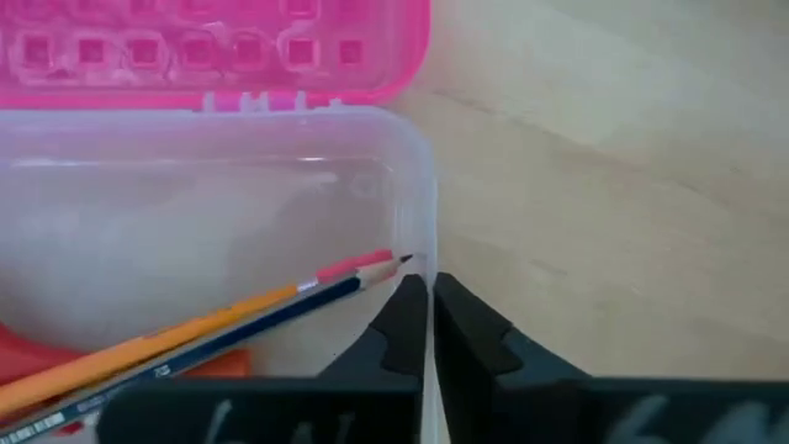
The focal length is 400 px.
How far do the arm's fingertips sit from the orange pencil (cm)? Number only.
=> 8.9
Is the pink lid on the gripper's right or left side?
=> left
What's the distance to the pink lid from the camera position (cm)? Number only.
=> 12.7
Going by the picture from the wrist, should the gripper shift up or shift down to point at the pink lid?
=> up
